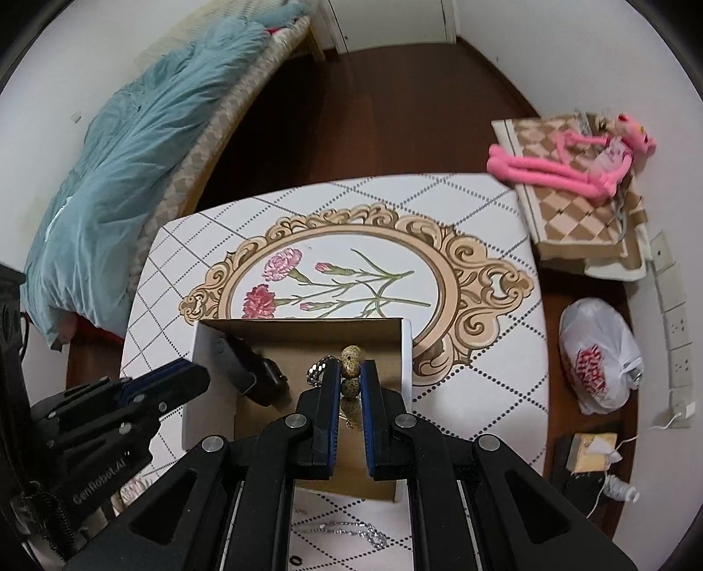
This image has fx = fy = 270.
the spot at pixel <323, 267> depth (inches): 11.0
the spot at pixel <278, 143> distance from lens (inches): 43.9
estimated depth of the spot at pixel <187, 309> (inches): 12.4
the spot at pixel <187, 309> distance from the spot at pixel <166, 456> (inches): 8.0
